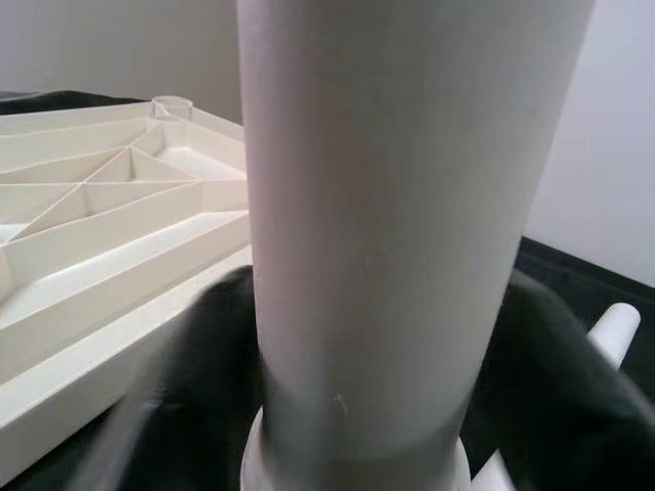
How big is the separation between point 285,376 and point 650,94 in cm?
50.6

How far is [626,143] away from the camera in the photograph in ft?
1.413

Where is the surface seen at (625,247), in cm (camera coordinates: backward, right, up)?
(-45.8, 33.2, -0.8)

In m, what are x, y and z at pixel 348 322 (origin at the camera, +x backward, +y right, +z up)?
(-0.054, 0.003, -0.011)

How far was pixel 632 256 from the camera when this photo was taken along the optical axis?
1.500ft

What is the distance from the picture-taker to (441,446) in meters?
0.065

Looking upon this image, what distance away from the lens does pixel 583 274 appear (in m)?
0.475

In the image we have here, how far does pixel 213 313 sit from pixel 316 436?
24 millimetres

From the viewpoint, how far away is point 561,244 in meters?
0.489

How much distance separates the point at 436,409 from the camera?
6.0cm

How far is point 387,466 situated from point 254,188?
46 mm

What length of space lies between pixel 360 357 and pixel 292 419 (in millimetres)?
18

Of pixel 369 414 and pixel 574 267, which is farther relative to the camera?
pixel 574 267

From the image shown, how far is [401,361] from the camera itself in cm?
5.5

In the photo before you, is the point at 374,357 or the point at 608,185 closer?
the point at 374,357

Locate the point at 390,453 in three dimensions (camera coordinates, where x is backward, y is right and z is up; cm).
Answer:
(-6.2, 1.0, -3.2)

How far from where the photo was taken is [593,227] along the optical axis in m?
0.468

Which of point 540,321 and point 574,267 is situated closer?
point 540,321

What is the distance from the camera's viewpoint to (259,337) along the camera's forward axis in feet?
0.213

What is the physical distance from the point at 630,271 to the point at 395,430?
52.2 centimetres
